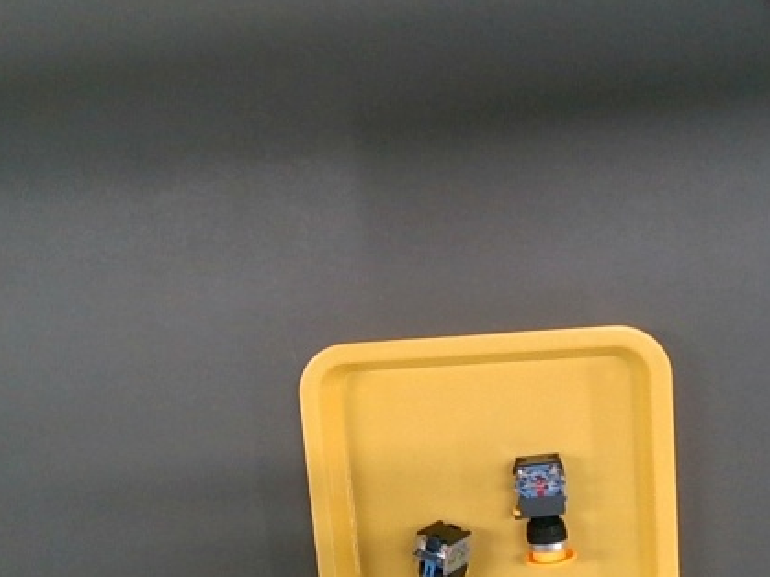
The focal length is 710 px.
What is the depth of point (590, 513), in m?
0.533
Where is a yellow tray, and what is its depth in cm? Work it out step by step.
Location: (418, 429)
Edges: (319, 566), (675, 543)
Size in the image = sqrt((675 - 319)**2 + (566 - 543)**2) = 357 px
Actual size ~ 26.1 cm
Distance from the camera = focal length * actual size / size in the image = 710 * 26.1 / 357 = 51.9 cm
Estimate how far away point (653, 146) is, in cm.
49.3
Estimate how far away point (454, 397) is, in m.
0.537
